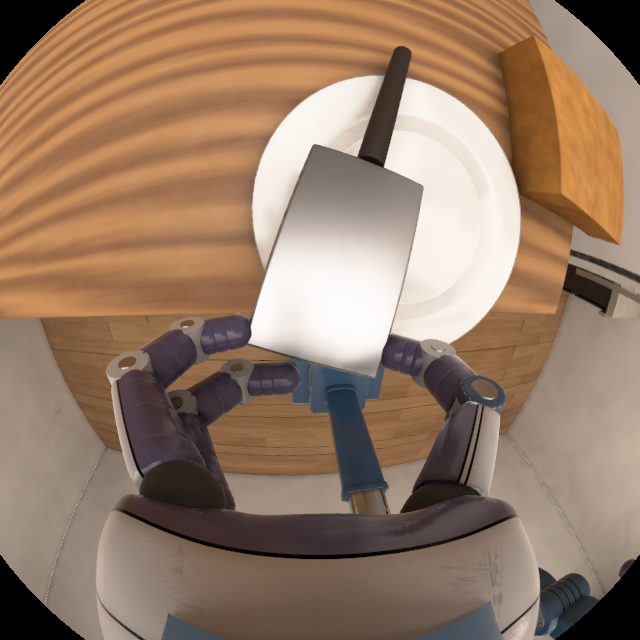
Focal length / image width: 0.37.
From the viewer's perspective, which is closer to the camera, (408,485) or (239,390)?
(239,390)

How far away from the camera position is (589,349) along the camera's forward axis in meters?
1.232

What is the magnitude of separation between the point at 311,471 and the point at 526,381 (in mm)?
2518

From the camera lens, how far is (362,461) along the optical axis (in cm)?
78.5

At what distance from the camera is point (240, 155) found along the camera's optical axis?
15.1cm

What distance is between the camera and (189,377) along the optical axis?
145.1 cm

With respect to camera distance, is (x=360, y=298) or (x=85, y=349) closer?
(x=360, y=298)

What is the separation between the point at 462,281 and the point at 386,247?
5.66 inches

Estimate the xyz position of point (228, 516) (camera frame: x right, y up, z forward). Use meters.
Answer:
(-0.015, -0.033, 0.029)

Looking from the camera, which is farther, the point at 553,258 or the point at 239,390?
the point at 553,258

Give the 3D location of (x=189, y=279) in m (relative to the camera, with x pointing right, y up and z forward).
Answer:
(-0.116, 0.036, 0.189)

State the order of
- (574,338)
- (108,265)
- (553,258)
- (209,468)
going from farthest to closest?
(574,338)
(553,258)
(108,265)
(209,468)

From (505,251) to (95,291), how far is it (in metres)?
0.436

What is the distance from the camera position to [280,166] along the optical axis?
0.146m

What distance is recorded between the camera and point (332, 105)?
0.127m

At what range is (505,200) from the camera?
16.4 centimetres

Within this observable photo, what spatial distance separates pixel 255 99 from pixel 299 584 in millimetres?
244

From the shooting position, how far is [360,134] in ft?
0.478

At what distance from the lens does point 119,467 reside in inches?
64.65

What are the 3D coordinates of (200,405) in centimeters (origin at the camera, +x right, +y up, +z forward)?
(-4.7, -3.4, 8.2)

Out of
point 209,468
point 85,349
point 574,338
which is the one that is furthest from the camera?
point 574,338

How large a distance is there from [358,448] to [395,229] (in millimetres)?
927
